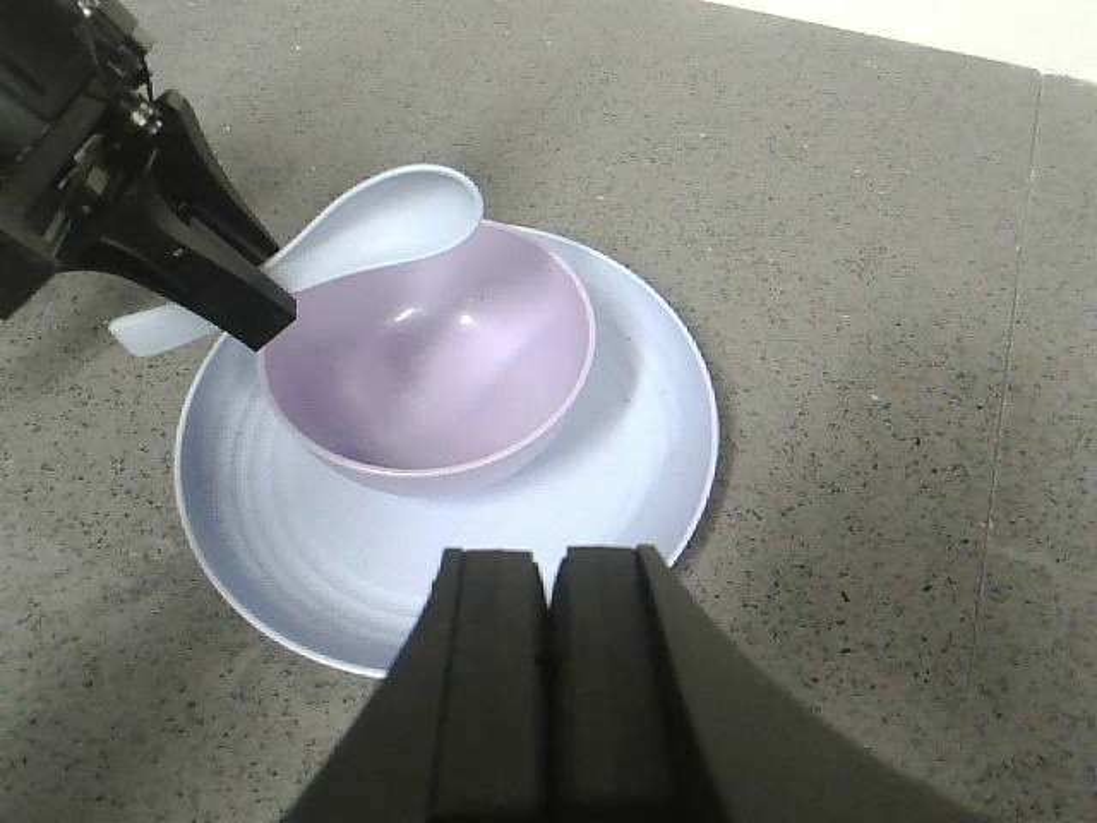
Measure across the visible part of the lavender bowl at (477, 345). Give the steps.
True size ≈ 12.6 cm
Opposite edges: (284, 416), (588, 305)
Size in pixels = √((588 − 284)² + (416 − 305)²) = 324 px
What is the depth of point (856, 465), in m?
0.369
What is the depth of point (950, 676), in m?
0.317
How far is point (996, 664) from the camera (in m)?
0.320
